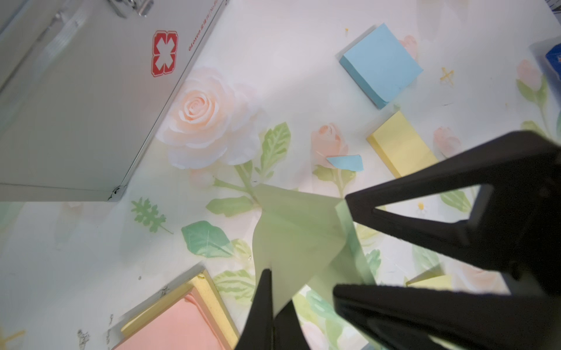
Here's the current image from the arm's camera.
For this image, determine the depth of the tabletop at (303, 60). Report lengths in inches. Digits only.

9.5

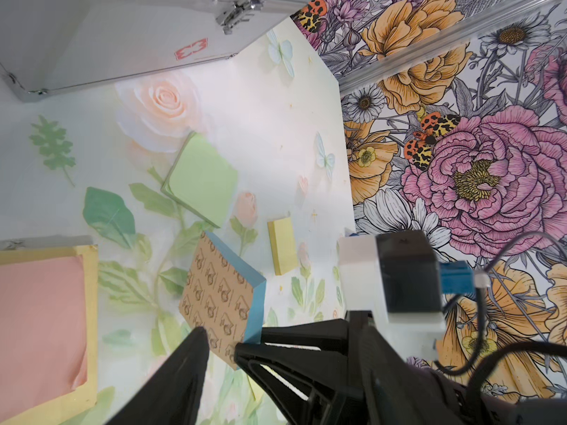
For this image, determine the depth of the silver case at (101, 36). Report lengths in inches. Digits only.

5.3

